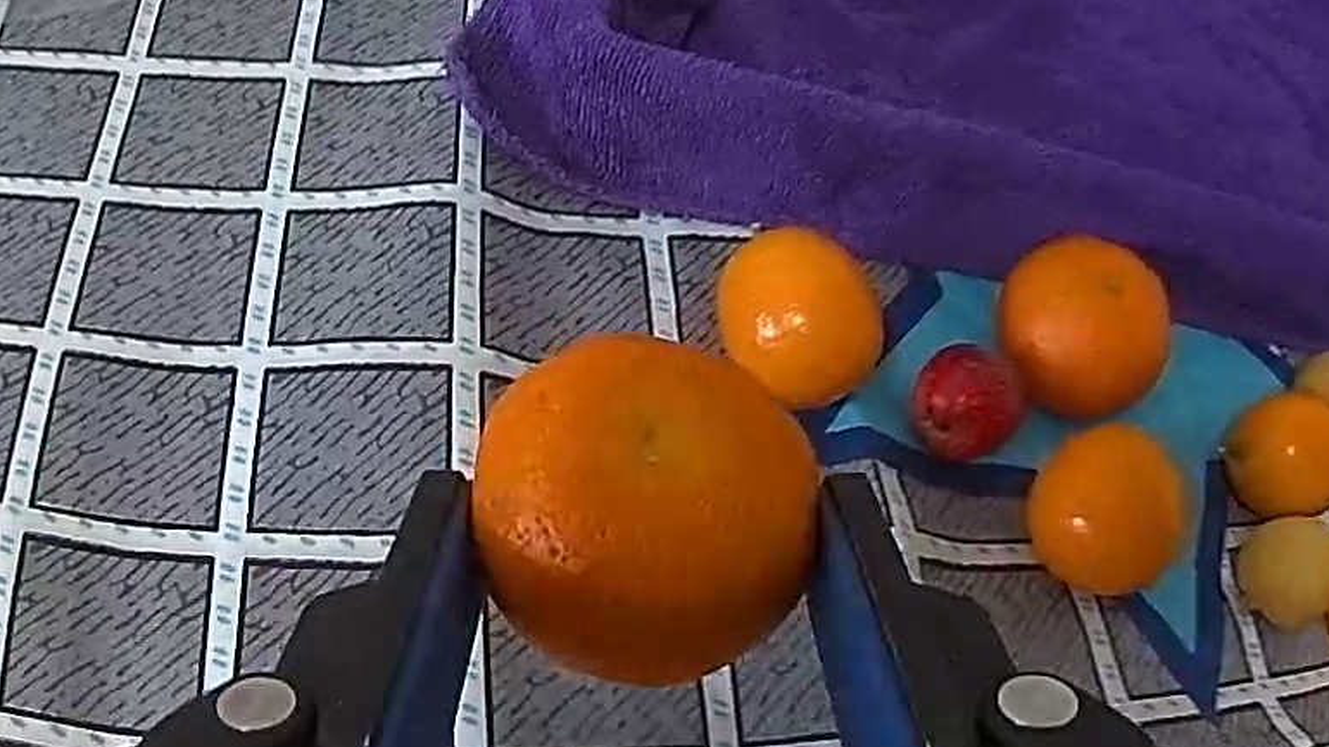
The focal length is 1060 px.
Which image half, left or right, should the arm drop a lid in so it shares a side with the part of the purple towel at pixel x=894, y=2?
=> right
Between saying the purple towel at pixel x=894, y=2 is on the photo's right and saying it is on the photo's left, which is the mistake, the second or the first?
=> the second
